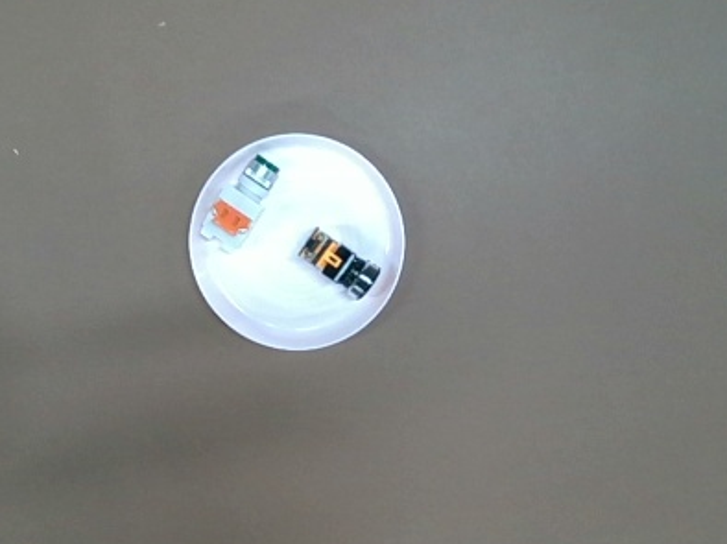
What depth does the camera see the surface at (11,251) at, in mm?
About 619 millimeters
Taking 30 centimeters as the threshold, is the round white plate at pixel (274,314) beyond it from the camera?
Yes
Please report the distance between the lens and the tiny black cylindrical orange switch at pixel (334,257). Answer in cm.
About 60.4 centimeters
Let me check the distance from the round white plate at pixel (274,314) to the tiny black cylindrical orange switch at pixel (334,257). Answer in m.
About 0.080 meters
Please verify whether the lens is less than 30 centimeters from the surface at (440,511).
No
